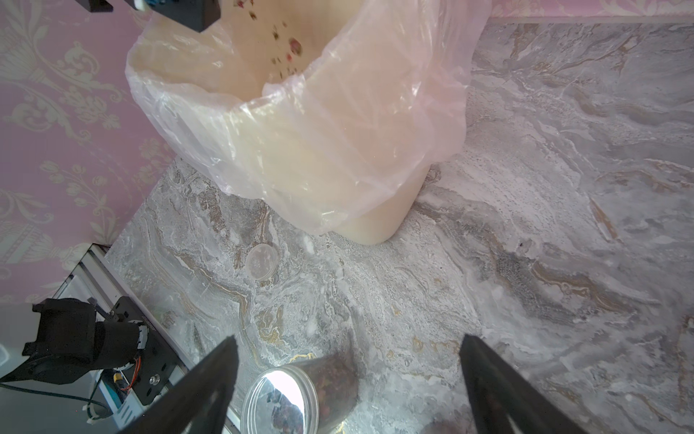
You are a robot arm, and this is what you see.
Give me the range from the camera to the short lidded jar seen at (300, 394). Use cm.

19.6 centimetres

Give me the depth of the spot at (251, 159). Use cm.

12.4 centimetres

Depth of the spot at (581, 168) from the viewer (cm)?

30.2 centimetres

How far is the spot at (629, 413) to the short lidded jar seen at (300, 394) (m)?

0.291 metres

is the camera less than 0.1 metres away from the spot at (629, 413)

No

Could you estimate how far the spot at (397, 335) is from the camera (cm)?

29.8 centimetres

